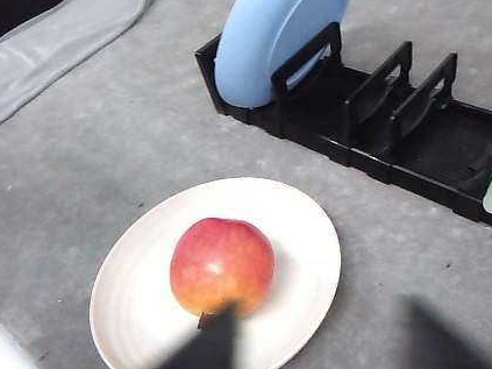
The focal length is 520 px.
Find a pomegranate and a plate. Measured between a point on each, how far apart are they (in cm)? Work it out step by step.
Pomegranate: at (222, 265), depth ~ 37.1 cm
Plate: at (299, 248), depth ~ 44.8 cm
Offset across the image ~ 5.1 cm
Depth offset = 44.8 - 37.1 = 7.7 cm
Straight-line distance = sqrt(offset across the image**2 + depth offset**2) = sqrt(5.1**2 + 7.7**2) = 9.2 cm
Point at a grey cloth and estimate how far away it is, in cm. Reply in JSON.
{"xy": [43, 40], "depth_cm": 77.7}
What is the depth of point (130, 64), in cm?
70.2
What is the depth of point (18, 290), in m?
0.476
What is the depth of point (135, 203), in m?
0.527
